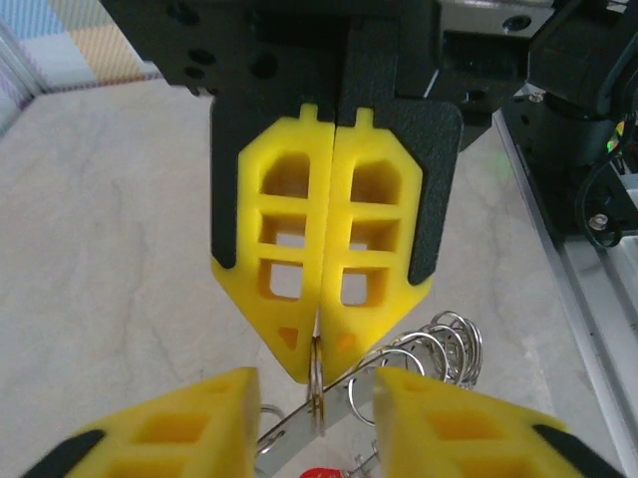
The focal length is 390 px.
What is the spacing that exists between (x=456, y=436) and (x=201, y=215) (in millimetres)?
384

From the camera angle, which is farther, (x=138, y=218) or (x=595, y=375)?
(x=138, y=218)

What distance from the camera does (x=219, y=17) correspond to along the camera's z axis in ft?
0.261

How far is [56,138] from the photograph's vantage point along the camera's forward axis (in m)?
0.574

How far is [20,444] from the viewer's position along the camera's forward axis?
30.0cm

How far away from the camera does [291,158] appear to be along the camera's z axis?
87mm

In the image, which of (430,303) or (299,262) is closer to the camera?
(299,262)

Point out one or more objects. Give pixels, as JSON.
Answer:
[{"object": "keyring", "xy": [315, 383]}]

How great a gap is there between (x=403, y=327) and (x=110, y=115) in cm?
54.0

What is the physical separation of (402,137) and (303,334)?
50mm

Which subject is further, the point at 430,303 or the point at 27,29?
the point at 27,29

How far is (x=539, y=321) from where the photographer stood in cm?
29.0

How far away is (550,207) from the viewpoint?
34.1 cm

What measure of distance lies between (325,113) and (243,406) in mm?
62

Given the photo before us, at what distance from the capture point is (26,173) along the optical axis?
53.1cm

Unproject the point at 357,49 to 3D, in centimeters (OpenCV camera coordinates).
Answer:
(0.9, -3.9, 7.9)

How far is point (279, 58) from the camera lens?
3.29 inches

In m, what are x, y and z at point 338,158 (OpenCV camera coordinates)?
(0.005, -0.017, 0.084)
